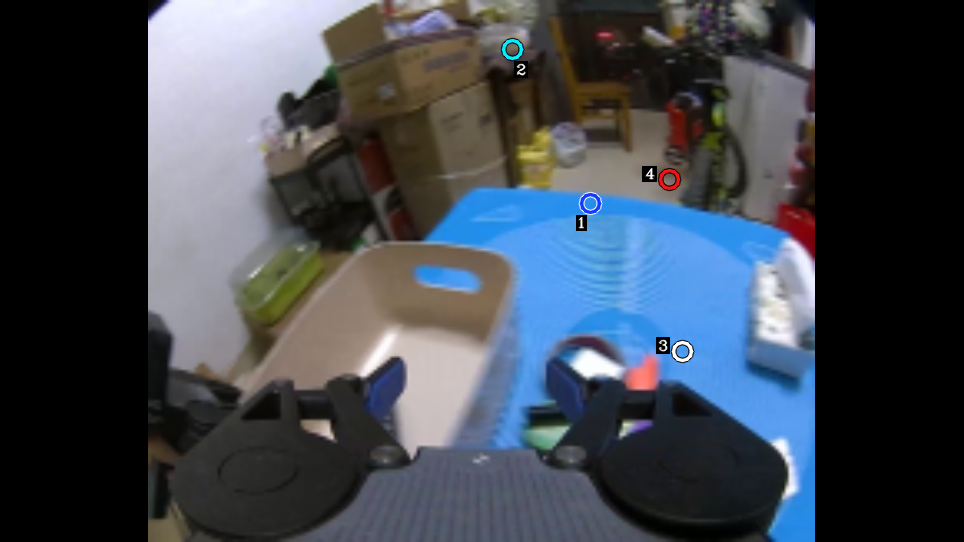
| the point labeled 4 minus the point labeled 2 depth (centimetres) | 29.3 |
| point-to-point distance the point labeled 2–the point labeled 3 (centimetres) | 147.3 |
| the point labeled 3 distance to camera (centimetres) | 30.0 |
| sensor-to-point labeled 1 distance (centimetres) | 54.6 |
